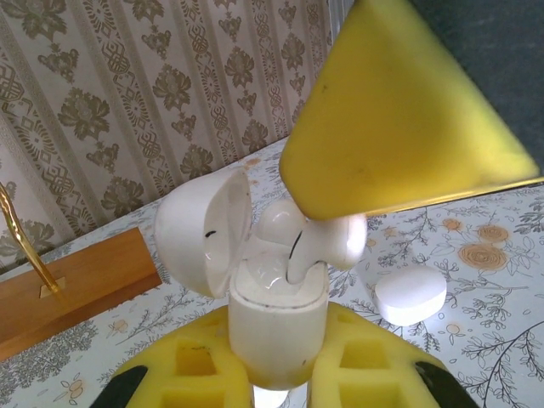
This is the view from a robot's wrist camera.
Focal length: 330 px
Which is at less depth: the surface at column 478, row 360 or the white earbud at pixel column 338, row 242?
The white earbud at pixel column 338, row 242

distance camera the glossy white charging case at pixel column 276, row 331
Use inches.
2.3 in

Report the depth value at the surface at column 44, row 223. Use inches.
18.5 in

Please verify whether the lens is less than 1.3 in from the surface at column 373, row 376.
No

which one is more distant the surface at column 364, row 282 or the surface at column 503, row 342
The surface at column 364, row 282

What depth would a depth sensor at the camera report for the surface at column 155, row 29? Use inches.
19.8 in

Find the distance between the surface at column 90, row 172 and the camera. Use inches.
19.4 in

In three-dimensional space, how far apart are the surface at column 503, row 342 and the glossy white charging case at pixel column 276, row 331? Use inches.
10.0 in

